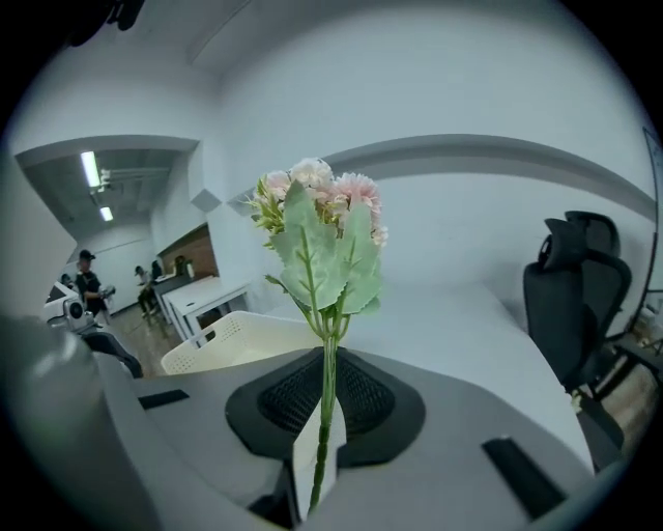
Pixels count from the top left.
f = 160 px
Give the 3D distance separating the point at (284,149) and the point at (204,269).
They're about 2.188 metres apart.
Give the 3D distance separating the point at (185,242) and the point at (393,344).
They're about 3.298 metres apart.
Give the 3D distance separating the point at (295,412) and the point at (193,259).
They're about 3.135 metres apart.
